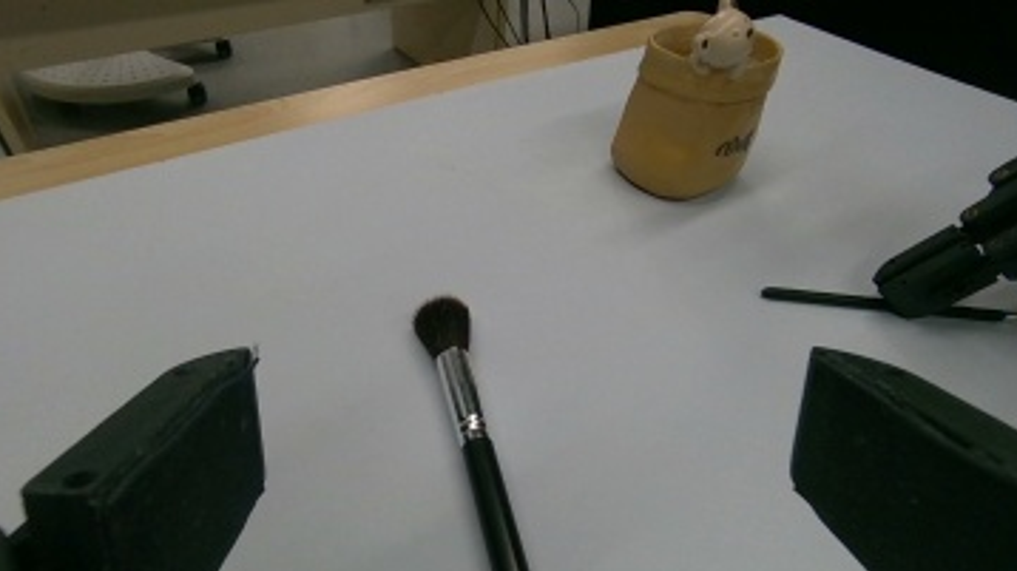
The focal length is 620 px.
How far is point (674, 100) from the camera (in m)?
0.332
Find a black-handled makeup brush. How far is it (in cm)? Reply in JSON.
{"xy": [444, 319], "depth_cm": 26.7}
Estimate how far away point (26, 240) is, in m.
0.320
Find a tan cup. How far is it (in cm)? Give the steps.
Position in the image: (691, 117)
Edge pixels: (635, 87), (758, 130)
Apparent span = sqrt((758 - 635)^2 + (130 - 87)^2) = 130 px
Actual span: about 7.5 cm
Depth = focal length * actual span / apparent span = 620 * 7.5 / 130 = 35.8 cm
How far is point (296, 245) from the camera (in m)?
0.325
